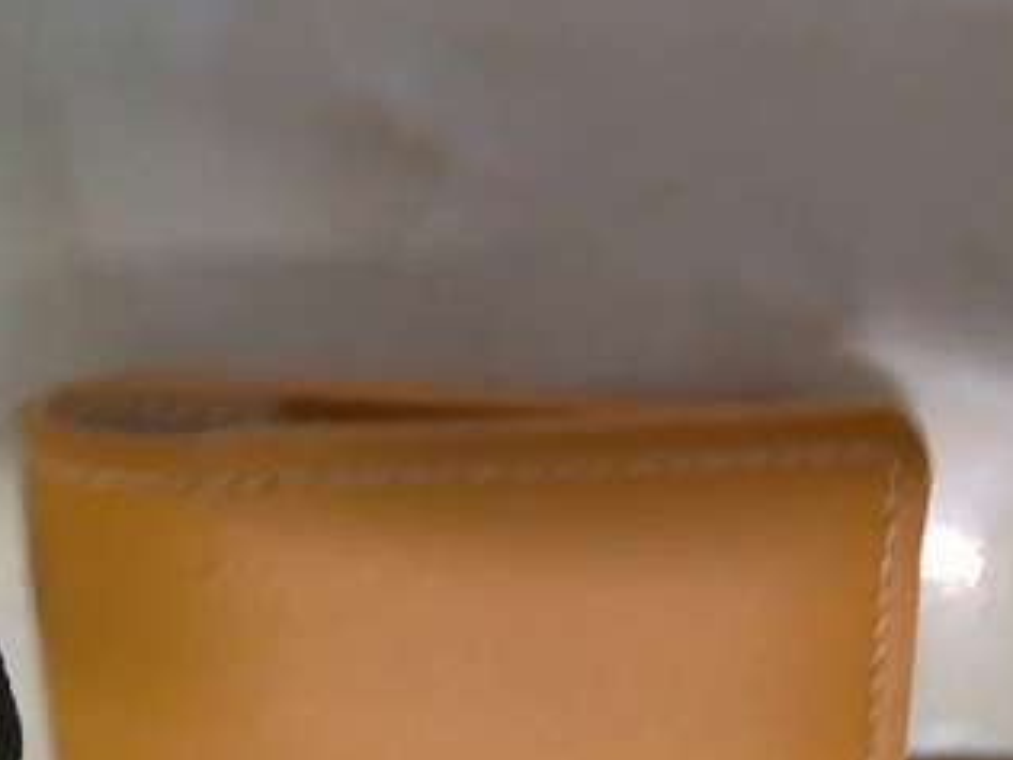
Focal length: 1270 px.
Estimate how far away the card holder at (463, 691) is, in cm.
11.1
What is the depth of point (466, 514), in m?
0.10
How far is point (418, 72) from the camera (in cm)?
10.4
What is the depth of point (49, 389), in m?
0.11
